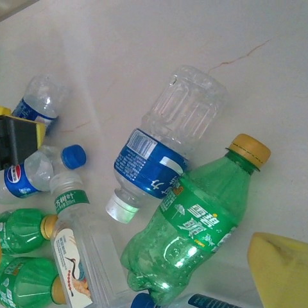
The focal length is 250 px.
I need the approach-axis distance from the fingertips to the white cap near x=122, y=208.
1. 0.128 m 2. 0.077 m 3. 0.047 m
1.
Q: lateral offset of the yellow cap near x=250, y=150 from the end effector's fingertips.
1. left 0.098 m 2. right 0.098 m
2.
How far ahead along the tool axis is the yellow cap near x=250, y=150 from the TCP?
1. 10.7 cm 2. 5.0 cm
1.
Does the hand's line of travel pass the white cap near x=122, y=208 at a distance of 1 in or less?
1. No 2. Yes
1.
